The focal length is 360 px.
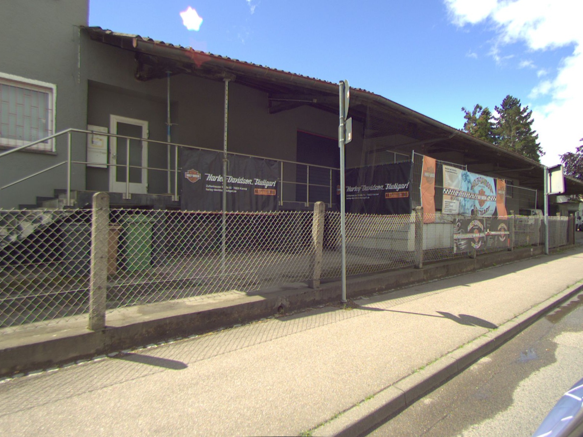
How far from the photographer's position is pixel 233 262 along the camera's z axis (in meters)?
8.17

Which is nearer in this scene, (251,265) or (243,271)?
(243,271)

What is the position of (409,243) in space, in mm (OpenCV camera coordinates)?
(3053, 627, 9456)

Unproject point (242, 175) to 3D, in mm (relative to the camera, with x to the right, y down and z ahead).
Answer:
(-1188, -1018, 8812)

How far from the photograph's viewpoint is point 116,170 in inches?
407

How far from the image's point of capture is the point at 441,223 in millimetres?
10647

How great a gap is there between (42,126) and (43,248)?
5.95 metres

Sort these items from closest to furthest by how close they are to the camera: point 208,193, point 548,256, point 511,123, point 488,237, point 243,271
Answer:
point 243,271 < point 208,193 < point 488,237 < point 548,256 < point 511,123

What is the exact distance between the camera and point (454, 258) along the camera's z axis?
9300mm

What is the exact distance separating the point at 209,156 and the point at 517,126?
231 feet

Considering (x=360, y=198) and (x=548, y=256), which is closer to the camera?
(x=360, y=198)

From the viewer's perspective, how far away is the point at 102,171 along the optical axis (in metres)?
8.69

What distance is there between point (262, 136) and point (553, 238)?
12954mm

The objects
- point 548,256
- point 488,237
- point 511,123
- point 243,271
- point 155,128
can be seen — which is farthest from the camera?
point 511,123

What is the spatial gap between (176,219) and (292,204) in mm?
3154

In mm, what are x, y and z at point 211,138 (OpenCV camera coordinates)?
(-2251, -2153, 10118)

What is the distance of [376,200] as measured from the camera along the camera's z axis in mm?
10122

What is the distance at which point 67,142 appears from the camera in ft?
25.4

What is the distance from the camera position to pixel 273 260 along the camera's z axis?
28.7ft

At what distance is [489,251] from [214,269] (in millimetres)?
9366

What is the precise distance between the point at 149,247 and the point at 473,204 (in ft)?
32.9

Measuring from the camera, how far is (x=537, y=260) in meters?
11.6

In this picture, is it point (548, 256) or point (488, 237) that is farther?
point (548, 256)
